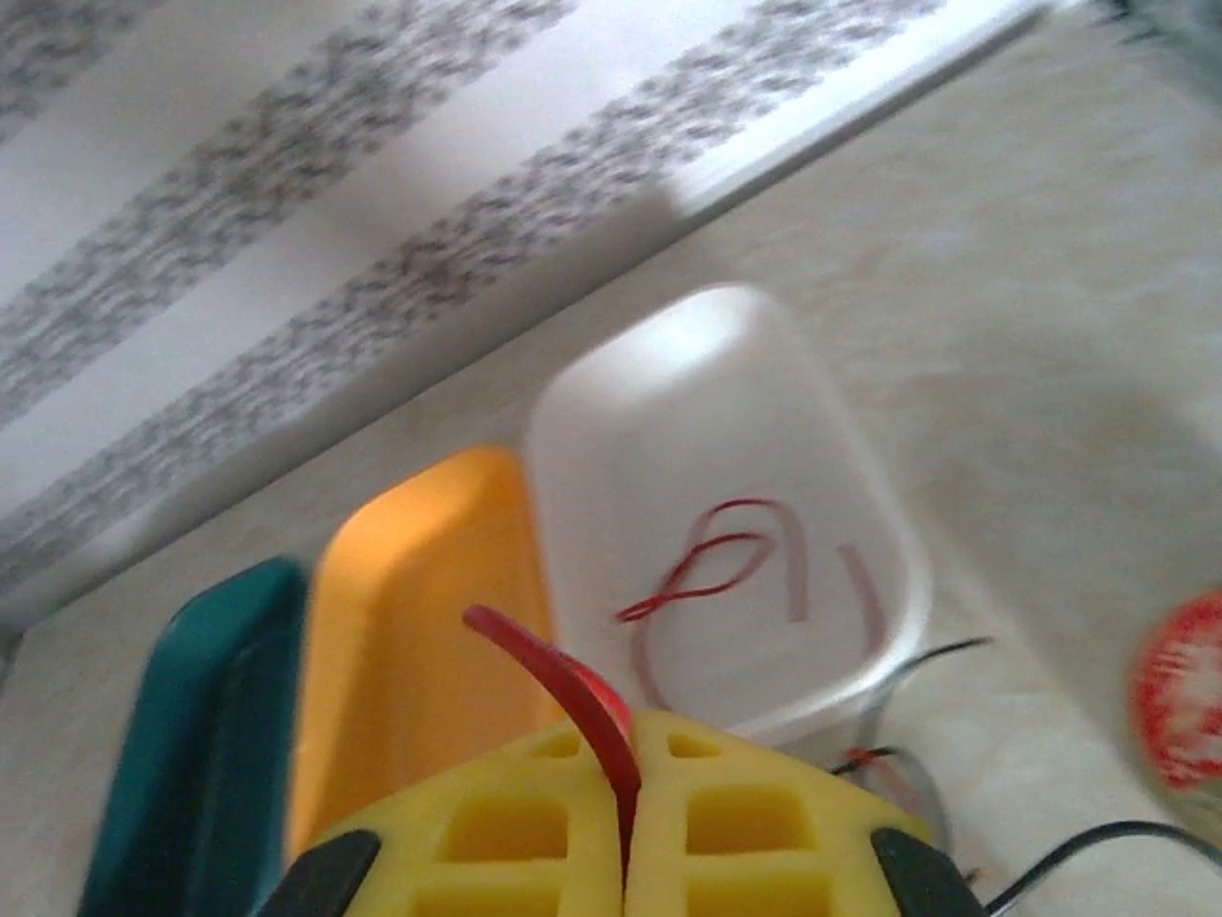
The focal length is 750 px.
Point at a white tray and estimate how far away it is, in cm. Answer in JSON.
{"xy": [575, 411], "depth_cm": 45.7}
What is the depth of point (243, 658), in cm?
57.3
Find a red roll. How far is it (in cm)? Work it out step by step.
Pixel: (1180, 688)
Edges: (1176, 608), (1176, 810)
Apparent size = 810 − 608 = 202 px
True size ≈ 6.6 cm
Depth = focal length × true size ÷ apparent size = 750 × 6.6 ÷ 202 = 24.5 cm
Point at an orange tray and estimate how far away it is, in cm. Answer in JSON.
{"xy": [411, 610], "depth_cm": 50.8}
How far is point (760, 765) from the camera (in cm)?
7.5
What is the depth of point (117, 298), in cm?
55.9
